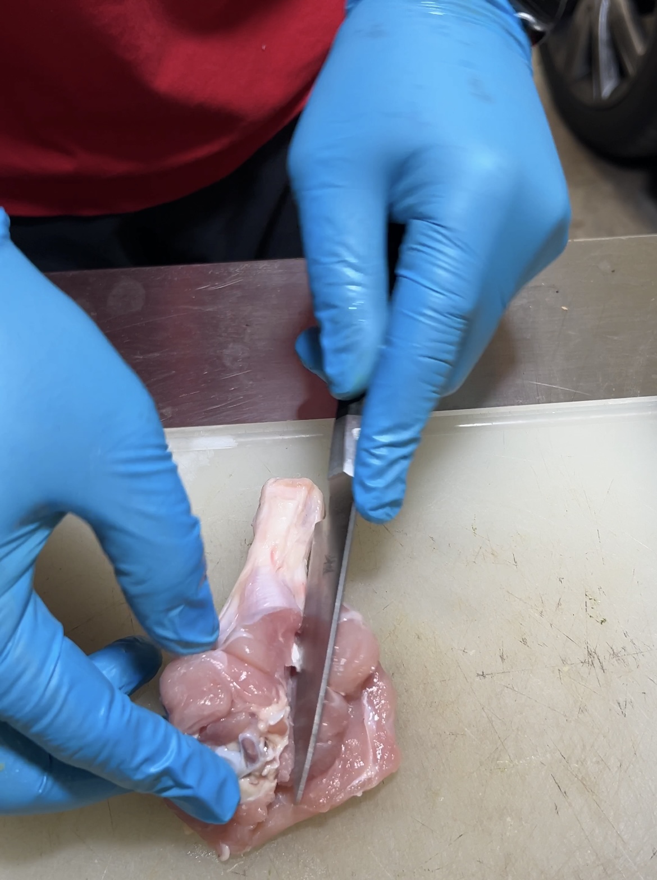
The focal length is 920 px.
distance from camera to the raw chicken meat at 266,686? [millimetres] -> 333 millimetres.
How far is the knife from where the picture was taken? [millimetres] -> 329 millimetres.
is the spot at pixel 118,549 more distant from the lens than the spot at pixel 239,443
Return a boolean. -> False
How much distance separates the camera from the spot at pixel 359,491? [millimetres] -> 315 millimetres.
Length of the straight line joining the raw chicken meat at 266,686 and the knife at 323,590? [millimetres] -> 41 millimetres.
